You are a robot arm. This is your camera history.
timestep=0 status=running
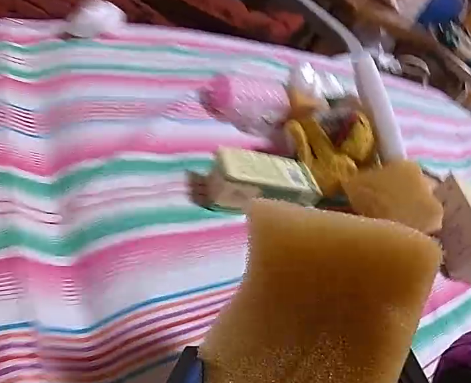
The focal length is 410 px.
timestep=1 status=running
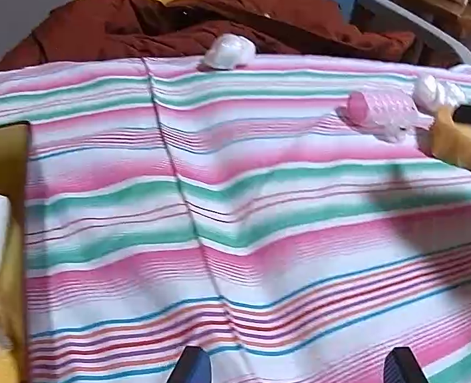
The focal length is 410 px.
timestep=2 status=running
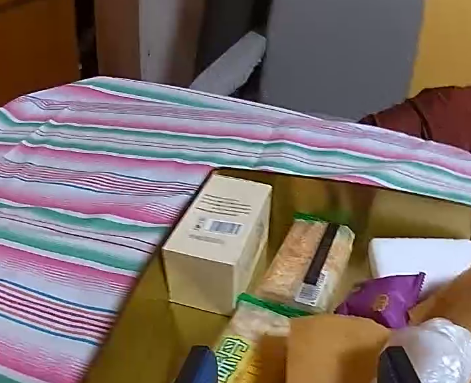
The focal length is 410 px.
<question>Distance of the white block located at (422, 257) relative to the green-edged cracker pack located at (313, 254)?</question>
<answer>around 89 mm</answer>
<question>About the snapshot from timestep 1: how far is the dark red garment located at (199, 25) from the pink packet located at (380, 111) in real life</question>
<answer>around 349 mm</answer>
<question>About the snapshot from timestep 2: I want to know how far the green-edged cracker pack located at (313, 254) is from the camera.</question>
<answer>around 300 mm</answer>
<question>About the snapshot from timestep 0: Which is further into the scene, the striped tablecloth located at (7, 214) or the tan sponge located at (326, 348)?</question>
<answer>the striped tablecloth</answer>
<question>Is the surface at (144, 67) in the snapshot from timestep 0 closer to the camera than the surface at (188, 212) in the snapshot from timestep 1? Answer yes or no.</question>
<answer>no</answer>
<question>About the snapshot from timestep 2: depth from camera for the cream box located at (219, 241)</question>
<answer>around 267 mm</answer>
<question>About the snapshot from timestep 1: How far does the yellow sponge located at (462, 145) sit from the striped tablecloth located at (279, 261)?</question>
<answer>around 233 mm</answer>
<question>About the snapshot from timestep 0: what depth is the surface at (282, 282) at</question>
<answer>around 96 mm</answer>
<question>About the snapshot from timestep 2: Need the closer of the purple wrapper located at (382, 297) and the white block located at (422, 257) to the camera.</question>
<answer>the purple wrapper</answer>
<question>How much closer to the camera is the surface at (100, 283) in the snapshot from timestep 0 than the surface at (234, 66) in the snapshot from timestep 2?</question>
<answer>608 mm</answer>
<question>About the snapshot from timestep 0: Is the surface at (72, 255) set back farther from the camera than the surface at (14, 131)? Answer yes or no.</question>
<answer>no</answer>
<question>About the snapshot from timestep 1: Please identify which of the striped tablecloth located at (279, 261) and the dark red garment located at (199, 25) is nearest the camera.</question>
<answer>the striped tablecloth</answer>
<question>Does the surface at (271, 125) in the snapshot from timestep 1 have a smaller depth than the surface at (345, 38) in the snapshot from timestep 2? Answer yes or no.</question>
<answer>yes</answer>
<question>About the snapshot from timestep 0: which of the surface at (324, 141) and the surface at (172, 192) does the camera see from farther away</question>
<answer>the surface at (324, 141)</answer>
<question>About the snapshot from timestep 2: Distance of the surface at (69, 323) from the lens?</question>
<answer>around 270 mm</answer>
